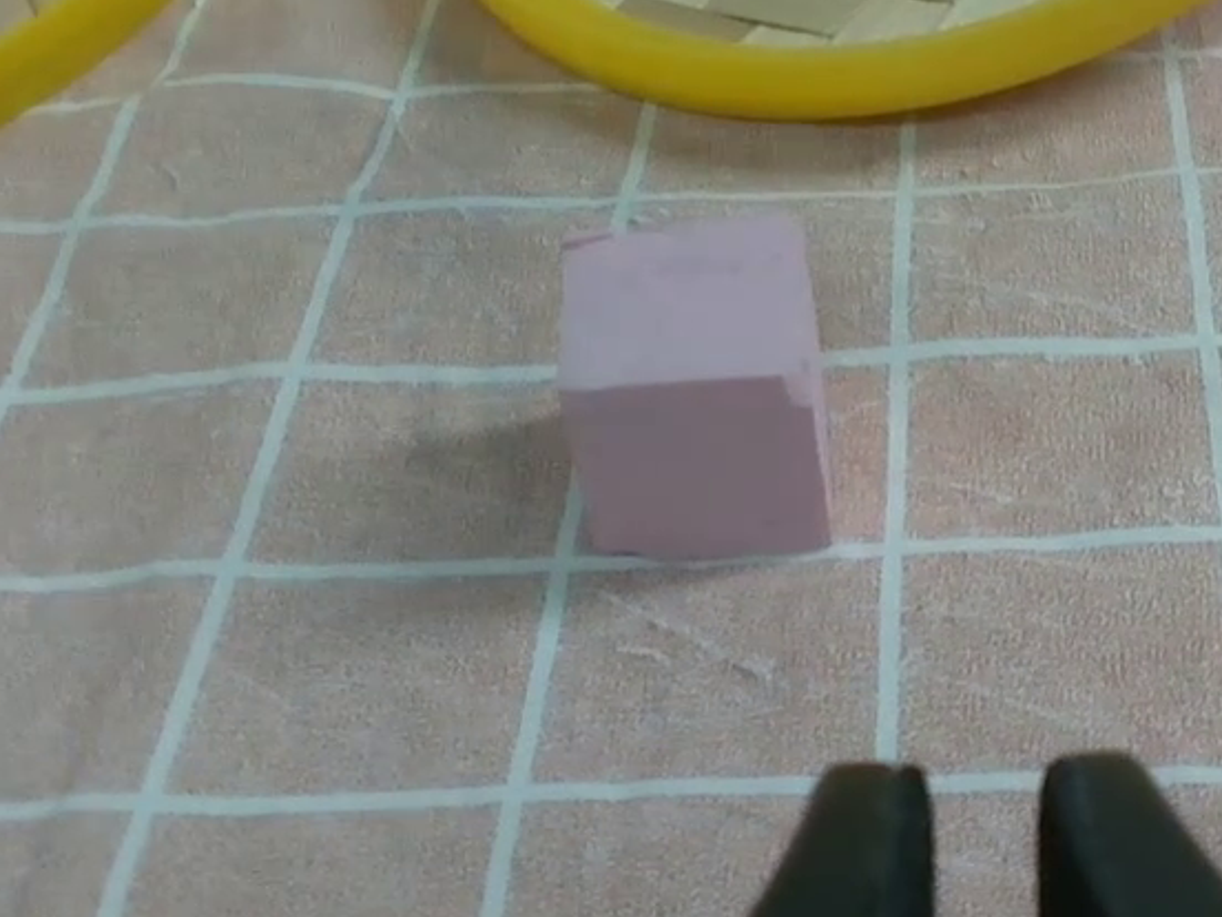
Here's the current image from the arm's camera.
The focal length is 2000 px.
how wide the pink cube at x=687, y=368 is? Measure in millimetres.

35 mm

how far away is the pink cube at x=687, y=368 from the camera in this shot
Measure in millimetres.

268 mm

